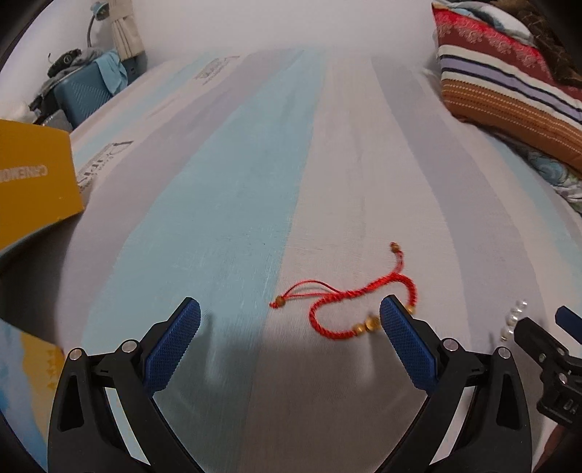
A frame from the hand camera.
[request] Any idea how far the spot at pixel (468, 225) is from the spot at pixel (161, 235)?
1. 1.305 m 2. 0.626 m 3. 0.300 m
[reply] 3
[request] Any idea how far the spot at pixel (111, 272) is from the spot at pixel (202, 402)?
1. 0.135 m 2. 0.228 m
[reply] 1
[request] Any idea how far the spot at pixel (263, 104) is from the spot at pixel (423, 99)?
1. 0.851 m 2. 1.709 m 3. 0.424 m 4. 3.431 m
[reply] 3
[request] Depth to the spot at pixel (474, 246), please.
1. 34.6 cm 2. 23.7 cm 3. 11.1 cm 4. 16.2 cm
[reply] 4
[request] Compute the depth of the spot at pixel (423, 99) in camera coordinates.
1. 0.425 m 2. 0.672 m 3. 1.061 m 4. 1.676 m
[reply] 1
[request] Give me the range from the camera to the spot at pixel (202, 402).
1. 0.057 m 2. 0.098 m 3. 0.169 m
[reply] 2
